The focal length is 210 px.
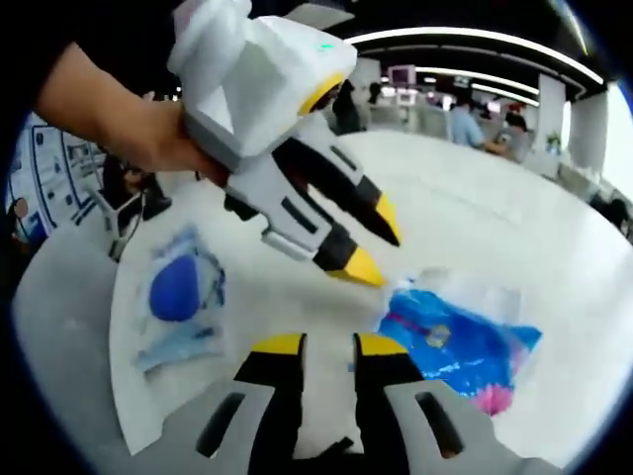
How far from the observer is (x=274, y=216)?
0.361ft

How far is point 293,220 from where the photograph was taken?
0.116 m

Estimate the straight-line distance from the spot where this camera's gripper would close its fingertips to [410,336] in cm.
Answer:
5.0

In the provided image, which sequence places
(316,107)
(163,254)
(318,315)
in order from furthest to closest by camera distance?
(163,254) → (318,315) → (316,107)

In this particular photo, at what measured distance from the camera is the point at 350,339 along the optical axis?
0.500 ft

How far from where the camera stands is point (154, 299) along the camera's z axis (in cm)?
17.8

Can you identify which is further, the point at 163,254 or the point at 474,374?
the point at 163,254

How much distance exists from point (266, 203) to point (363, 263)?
73 millimetres

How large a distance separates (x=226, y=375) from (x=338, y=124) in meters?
3.472

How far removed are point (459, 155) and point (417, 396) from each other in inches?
29.74

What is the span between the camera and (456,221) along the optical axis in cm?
26.7

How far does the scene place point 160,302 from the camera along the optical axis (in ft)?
0.572

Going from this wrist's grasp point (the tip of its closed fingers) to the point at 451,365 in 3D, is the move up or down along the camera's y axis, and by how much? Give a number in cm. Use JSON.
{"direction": "down", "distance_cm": 3.5}

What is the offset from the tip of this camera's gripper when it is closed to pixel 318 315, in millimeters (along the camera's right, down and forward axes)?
(-18, 9, 47)

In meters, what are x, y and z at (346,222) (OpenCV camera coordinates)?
(0.028, -0.026, 0.287)

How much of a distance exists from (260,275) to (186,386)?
142 mm

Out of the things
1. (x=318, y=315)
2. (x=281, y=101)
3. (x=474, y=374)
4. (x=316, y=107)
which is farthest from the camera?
(x=318, y=315)

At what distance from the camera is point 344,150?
0.474 ft

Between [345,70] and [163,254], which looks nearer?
[345,70]

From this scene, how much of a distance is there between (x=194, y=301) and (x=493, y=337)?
27.4 cm

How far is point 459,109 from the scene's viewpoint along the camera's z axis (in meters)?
1.389

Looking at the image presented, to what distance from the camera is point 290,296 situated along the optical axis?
193 millimetres

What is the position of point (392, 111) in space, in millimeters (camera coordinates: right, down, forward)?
(873, -1726, 2309)

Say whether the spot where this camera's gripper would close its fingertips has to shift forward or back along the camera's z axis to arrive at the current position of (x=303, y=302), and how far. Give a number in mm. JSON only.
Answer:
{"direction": "forward", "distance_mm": 59}

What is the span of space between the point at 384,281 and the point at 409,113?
3.308 meters

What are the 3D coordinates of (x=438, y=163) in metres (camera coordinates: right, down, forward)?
(0.305, -0.210, 0.485)
